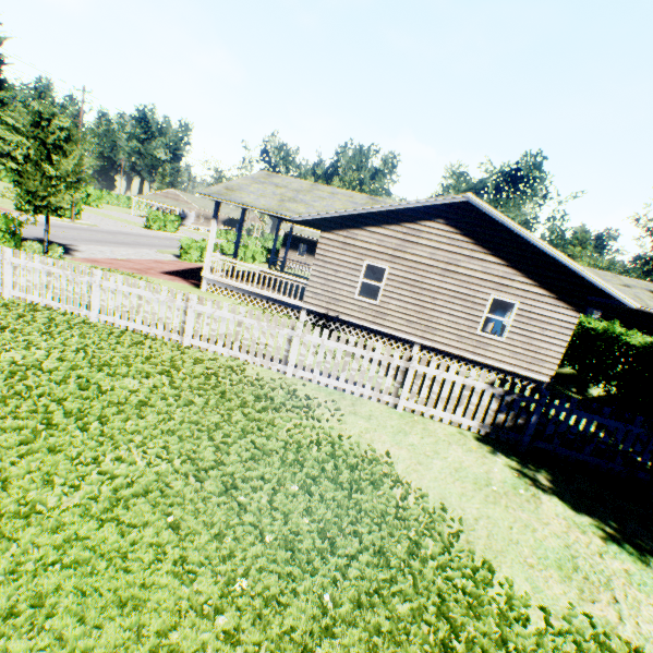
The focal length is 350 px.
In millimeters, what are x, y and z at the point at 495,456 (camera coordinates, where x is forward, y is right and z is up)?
(6366, 3074, -2360)

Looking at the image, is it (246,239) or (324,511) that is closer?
(324,511)

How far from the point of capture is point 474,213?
13.0m

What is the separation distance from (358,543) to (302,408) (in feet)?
8.91

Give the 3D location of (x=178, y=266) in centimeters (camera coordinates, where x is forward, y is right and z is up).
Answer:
(2397, -1022, 413)

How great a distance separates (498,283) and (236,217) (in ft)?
237

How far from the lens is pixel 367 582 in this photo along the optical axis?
3.17m

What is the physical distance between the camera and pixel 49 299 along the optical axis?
8.35 metres

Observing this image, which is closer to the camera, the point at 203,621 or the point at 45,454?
the point at 203,621

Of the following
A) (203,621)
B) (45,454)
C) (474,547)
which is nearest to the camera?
(203,621)

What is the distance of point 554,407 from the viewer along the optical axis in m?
6.62

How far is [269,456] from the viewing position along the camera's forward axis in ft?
15.0

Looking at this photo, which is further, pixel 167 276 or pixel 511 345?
pixel 167 276

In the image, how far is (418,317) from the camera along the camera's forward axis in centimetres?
1414

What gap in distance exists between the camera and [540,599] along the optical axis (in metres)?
3.58

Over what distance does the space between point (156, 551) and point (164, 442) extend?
5.34 ft

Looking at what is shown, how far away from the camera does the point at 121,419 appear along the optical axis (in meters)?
4.60

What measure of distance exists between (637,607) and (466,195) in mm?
11694

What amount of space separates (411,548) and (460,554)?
26.0 inches

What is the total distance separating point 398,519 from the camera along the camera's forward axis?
4112 mm

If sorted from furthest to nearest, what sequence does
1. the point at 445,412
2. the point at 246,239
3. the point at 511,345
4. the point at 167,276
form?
1. the point at 246,239
2. the point at 167,276
3. the point at 511,345
4. the point at 445,412

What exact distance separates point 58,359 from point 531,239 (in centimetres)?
1385

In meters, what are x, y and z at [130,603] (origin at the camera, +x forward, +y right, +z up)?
(2.50, -1.42, -2.01)
